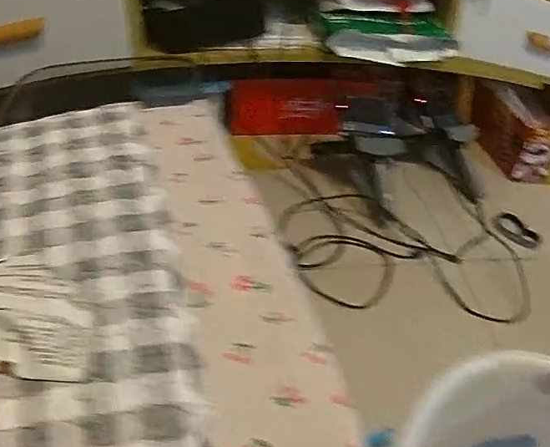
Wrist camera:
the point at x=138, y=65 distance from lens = 0.765 m.
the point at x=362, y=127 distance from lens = 0.834 m.
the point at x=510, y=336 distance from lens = 0.702 m.
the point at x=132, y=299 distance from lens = 0.265 m.
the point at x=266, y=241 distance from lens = 0.320 m.
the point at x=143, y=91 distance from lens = 0.851 m.
